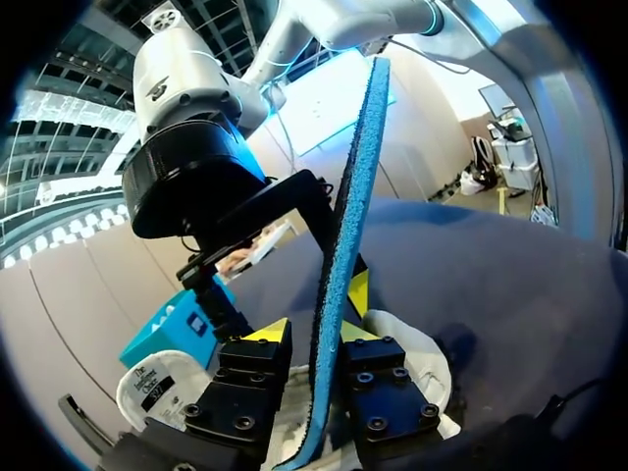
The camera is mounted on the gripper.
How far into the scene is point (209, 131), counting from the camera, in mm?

76 millimeters

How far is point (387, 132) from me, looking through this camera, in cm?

185.2 centimeters

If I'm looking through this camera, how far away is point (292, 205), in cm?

13.2 centimeters

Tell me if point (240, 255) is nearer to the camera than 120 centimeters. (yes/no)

No

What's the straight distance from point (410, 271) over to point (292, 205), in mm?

243 millimeters

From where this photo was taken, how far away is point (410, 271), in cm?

29.5 centimeters

